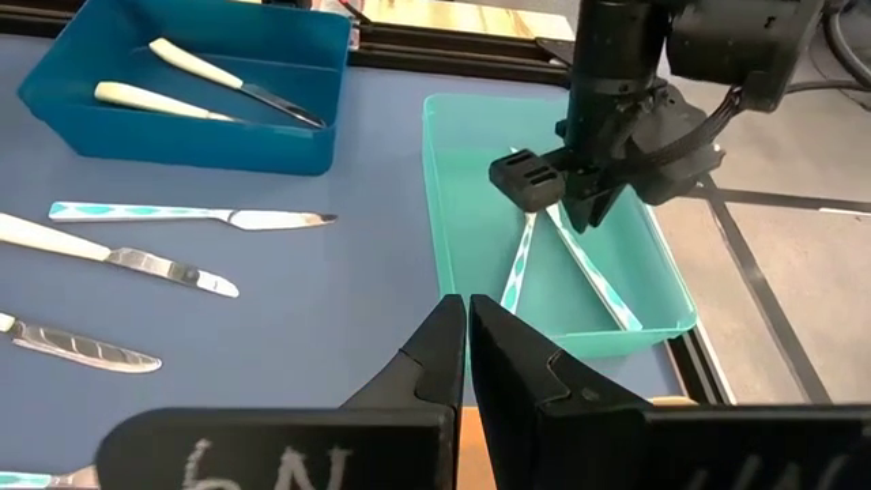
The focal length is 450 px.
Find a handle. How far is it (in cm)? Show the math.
Location: (173, 55)
Edges: (152, 42), (237, 88)
Size in pixels = √((237 − 152)² + (88 − 42)²) = 97 px
Actual size ≈ 10.6 cm
Distance from the camera = focal length × actual size / size in pixels = 450 × 10.6 / 97 = 49.2 cm
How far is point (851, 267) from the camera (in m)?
1.61
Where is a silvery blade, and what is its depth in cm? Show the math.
Location: (134, 259)
Edges: (111, 253), (237, 289)
Size in pixels = √((237 − 111)² + (289 − 253)²) = 131 px
Actual size ≈ 10.6 cm
Distance from the camera = focal length × actual size / size in pixels = 450 × 10.6 / 131 = 36.4 cm
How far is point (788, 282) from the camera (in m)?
1.53
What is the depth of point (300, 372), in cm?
32.7
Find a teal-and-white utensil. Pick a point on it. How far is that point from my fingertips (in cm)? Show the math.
Where the fingertips would meet: at (476, 318), depth ≈ 10.9 cm
Teal-and-white utensil: at (68, 211), depth ≈ 37.0 cm
Forward = object depth − fingertip depth = 37.0 − 10.9 = 26.1 cm
Right of the fingertips ≈ -31.8 cm
Down from the fingertips ≈ -4.5 cm
Distance = √(forward² + right² + down²) = √(26.1² + (-31.8)² + (-4.5)²) = 41.4 cm
